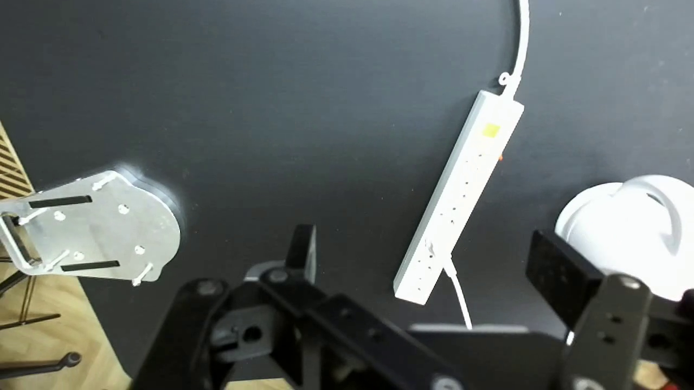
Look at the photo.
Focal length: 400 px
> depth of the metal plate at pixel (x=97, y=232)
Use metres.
Maybe 0.609 m.
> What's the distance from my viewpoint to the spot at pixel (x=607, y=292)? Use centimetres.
Close to 10.9 cm.
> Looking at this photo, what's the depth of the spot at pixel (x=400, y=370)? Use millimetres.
73 mm.
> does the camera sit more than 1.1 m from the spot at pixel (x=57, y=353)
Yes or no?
Yes.
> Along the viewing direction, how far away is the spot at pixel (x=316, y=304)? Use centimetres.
It's about 9.7 cm away.
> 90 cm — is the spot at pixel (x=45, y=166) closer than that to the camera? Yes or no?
Yes.
